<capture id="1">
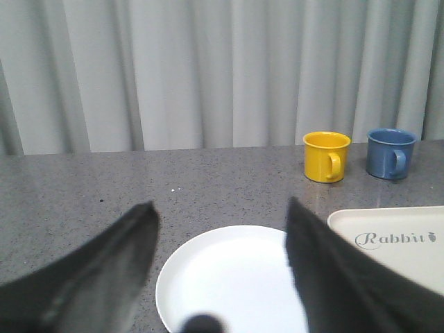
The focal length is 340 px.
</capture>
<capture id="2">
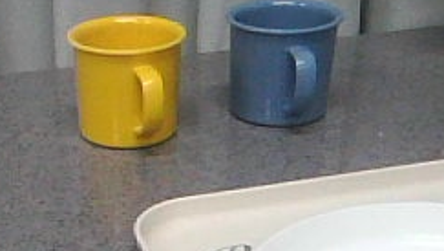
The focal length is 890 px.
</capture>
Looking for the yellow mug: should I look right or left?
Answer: left
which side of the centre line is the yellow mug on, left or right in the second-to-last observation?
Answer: right
